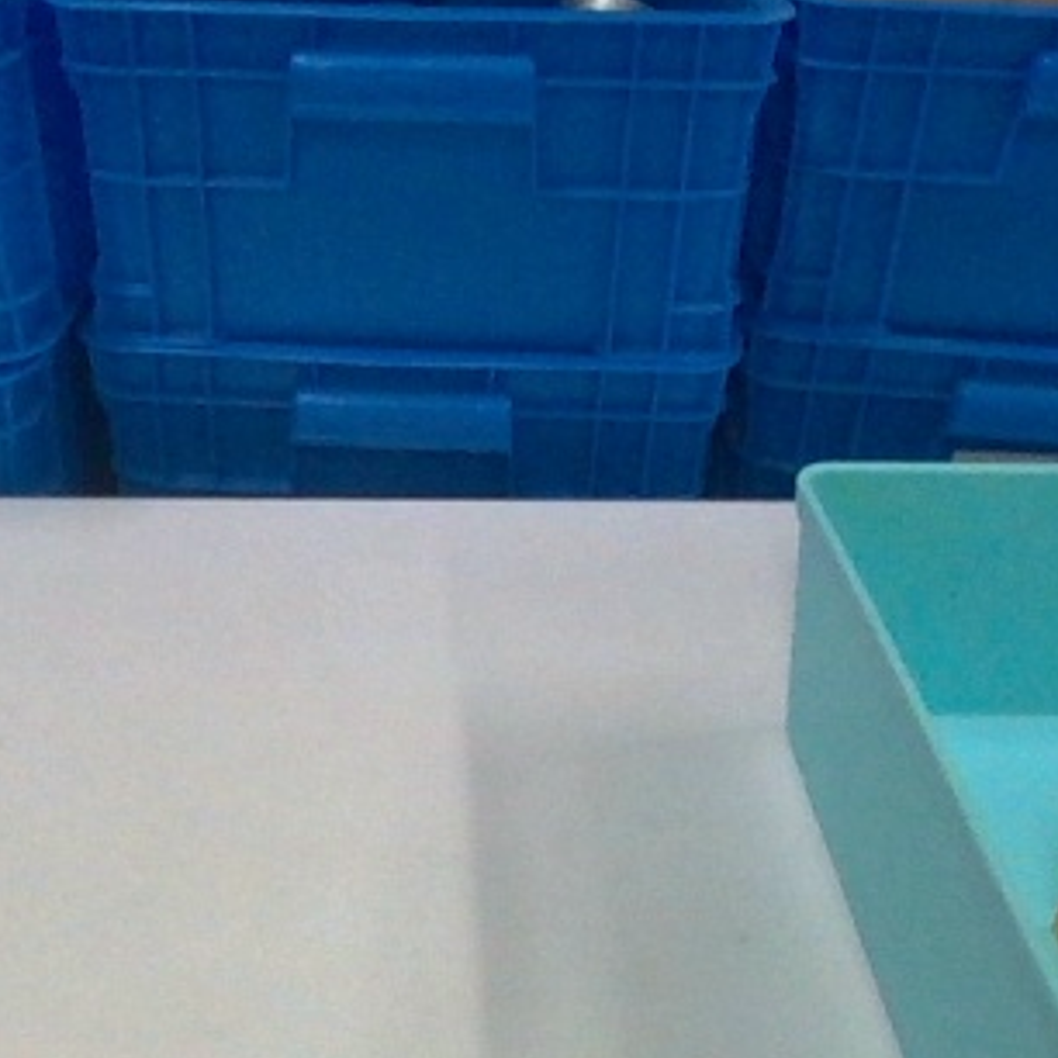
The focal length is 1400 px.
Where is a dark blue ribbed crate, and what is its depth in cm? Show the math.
Position in the image: (209, 423)
Opposite edges: (109, 412), (711, 431)
Size in pixels = √((711 - 109)² + (431 - 412)²) = 602 px
True size ≈ 29.1 cm
Depth = focal length · true size / size in pixels = 1400 · 29.1 / 602 = 67.7 cm
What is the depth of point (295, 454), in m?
0.684
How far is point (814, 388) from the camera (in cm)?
69.5
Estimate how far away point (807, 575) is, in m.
0.441
